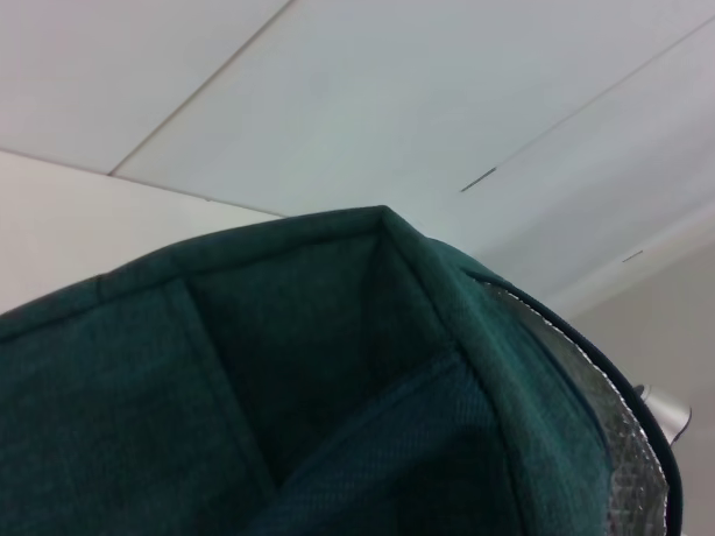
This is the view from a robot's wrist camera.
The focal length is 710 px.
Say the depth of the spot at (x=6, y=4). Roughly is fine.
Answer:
33 cm
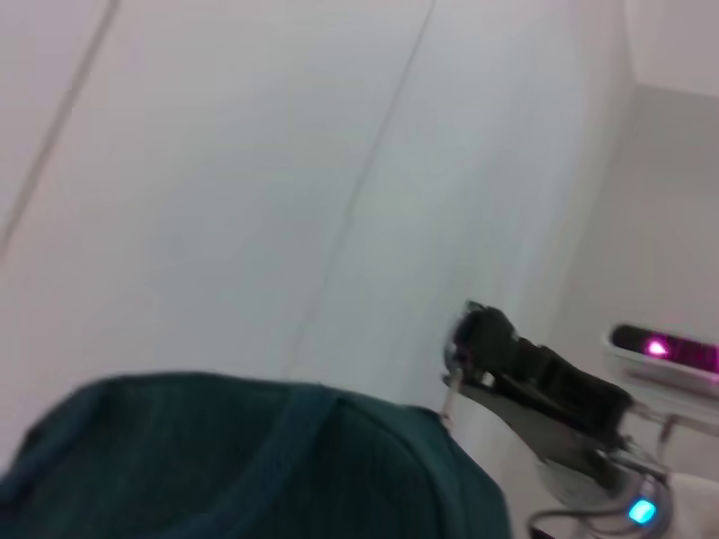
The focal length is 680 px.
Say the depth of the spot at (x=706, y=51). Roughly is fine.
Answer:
168 cm
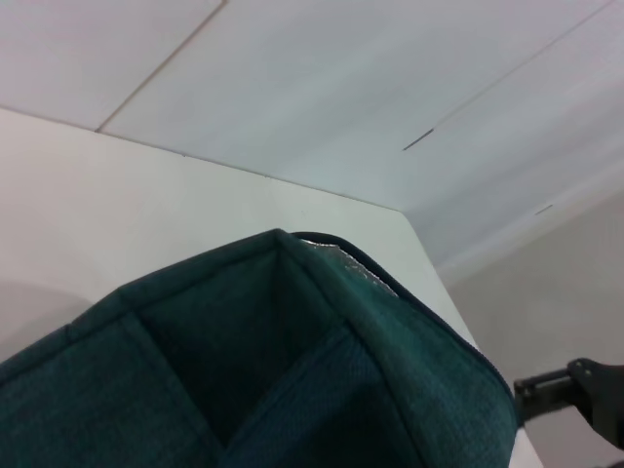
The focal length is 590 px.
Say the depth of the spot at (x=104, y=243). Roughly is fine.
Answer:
41 cm
